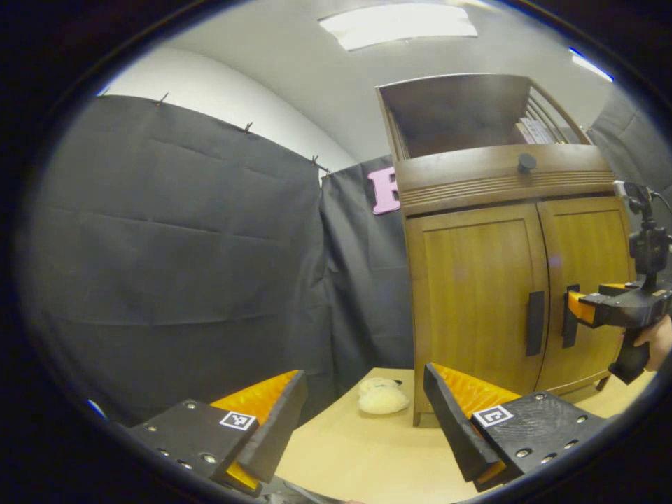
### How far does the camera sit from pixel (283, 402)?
From the lens, pixel (283, 402) is about 0.085 m away.

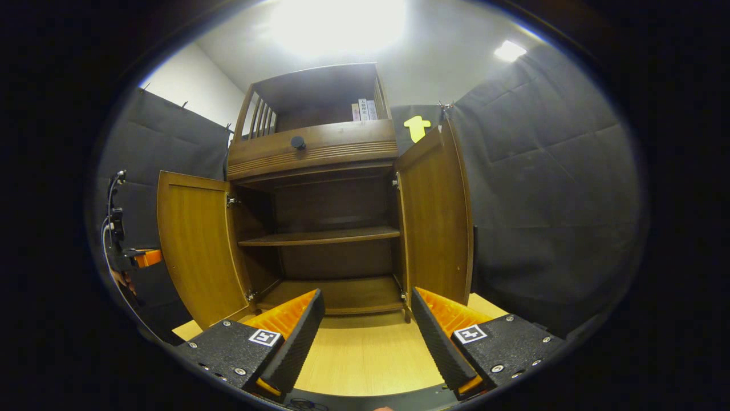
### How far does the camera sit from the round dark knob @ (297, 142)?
From the lens, the round dark knob @ (297, 142) is about 0.434 m away.

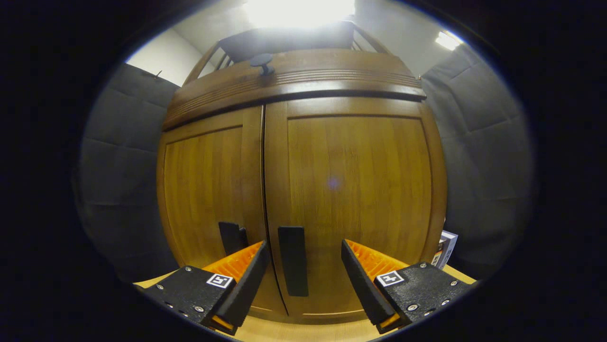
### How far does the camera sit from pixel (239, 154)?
From the lens, pixel (239, 154) is about 0.205 m away.

